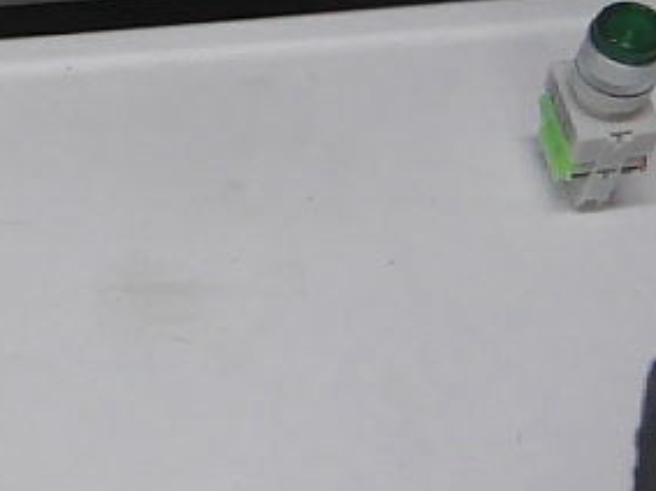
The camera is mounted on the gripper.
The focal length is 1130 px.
How far back from the lens is the spot at (409, 371)? A rough figure will do. Answer: 38 centimetres.
How far back from the lens is the spot at (193, 318)? A rough figure will do. Answer: 39 centimetres.
How far back from the lens is the spot at (124, 144)? A rough figure will do. Answer: 43 centimetres.
How far back from the lens is the spot at (462, 174)? A rough figure will do. Answer: 43 centimetres.
